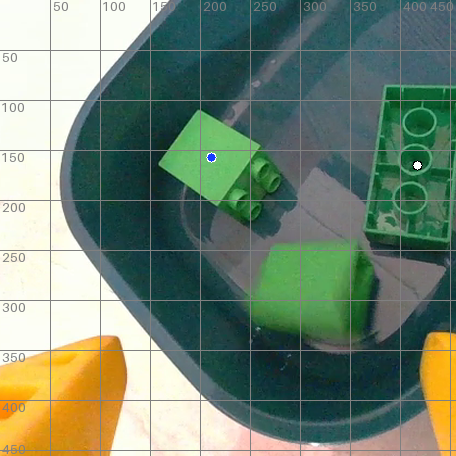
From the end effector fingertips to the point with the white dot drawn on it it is 10.9 cm.
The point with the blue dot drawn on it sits 10.7 cm from the gripper's fingertips.
